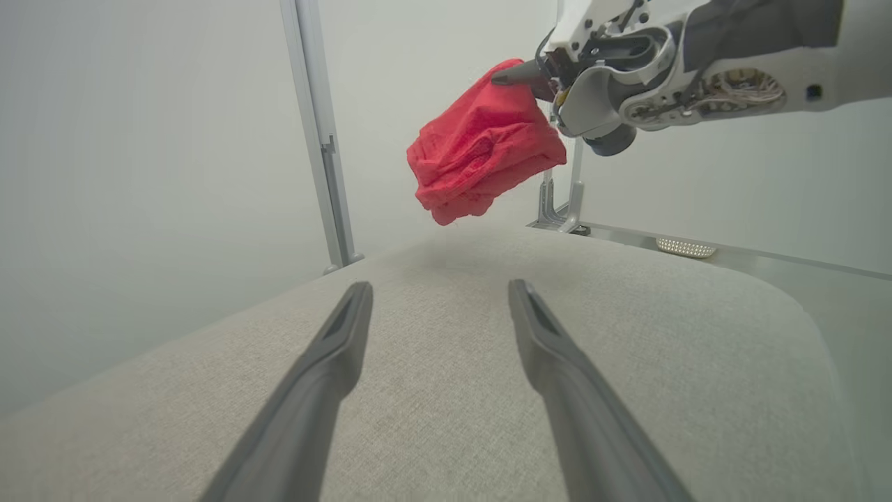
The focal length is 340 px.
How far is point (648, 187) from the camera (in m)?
1.165
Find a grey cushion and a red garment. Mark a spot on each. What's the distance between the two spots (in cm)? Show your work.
Grey cushion: pixel (662, 314), depth ≈ 30.4 cm
Red garment: pixel (481, 149), depth ≈ 34.7 cm
Offset in the image plane ≈ 22.6 cm
Depth offset = 34.7 - 30.4 = 4.3 cm
Distance = sqrt(offset in the image plane^2 + depth offset^2) = sqrt(22.6^2 + 4.3^2) = 23.0 cm
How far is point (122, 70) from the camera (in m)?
0.420
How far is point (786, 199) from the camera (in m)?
0.927
